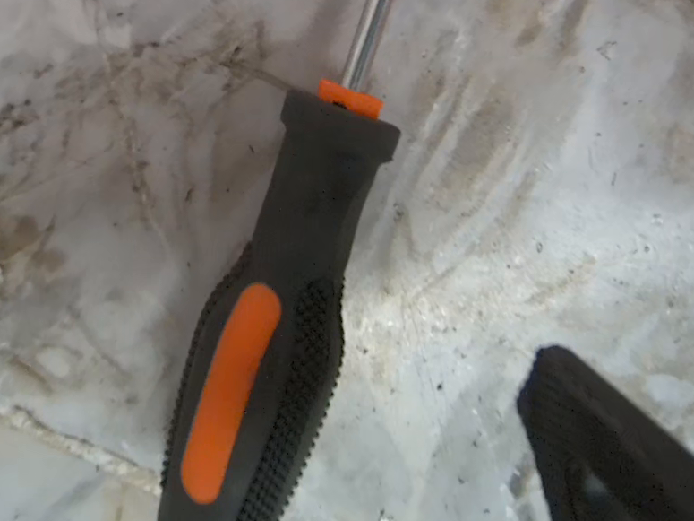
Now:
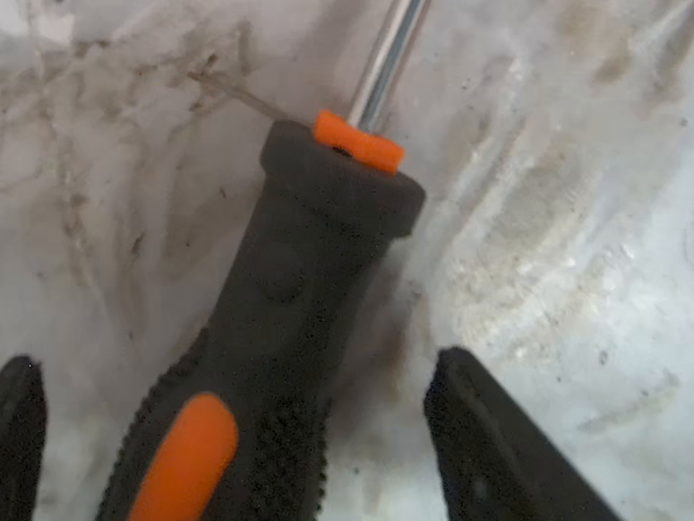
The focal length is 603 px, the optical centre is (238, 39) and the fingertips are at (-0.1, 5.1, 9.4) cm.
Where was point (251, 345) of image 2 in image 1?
[287, 244]
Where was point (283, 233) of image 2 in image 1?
[303, 165]
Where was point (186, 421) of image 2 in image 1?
[243, 304]
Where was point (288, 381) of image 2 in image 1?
[315, 267]
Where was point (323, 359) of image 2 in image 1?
[338, 253]
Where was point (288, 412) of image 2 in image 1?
[316, 289]
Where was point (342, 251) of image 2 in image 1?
[346, 172]
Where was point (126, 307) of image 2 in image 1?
[184, 242]
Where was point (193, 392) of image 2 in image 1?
[247, 284]
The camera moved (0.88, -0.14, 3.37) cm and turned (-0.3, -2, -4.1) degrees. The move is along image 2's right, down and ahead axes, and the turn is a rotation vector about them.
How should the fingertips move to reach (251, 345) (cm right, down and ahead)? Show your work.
In image 1: (287, 244)
Lens distortion: small
Without the rotation = (287, 244) rotated by (0.3, 2, 4.1) degrees = (293, 245)
Parallax in y = 245 - 345 = -100 px
Pixels from centre = 245 - 39 = 206 px
Depth = (focal length * move down - pixels from centre * move ahead) / parallax = (603 * (-0.14) - 206 * 3.37) / (-100) = (-84.42 - 694.22) / (-100) = -778.64 / (-100) = 7.8 cm
Right of the camera: about 0.2 cm
Down from the camera: about 3.7 cm
From the fingertips = (right, down, depth) - fingertips = (0.2, 3.7, 7.8) - (-0.1, 5.1, 9.4) = (0.3, -1.4, -1.6) cm
Would the fingertips close on that exact spot? no
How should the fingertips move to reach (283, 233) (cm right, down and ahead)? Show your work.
In image 1: (303, 165)
Lens distortion: small
Without the rotation = (303, 165) rotated by (0.3, 2, 4.1) degrees = (315, 167)
Parallax in y = 167 - 233 = -66 px
Pixels from centre = 167 - 39 = 128 px
Depth = (focal length * move down - pixels from centre * move ahead) / parallax = (603 * (-0.14) - 128 * 3.37) / (-66) = (-84.42 - 431.36) / (-66) = -515.78 / (-66) = 7.8 cm
Right of the camera: about 0.6 cm
Down from the camera: about 2.3 cm
From the fingertips = (right, down, depth) - fingertips = (0.6, 2.3, 7.8) - (-0.1, 5.1, 9.4) = (0.7, -2.8, -1.6) cm
Would the fingertips close on that exact spot? no
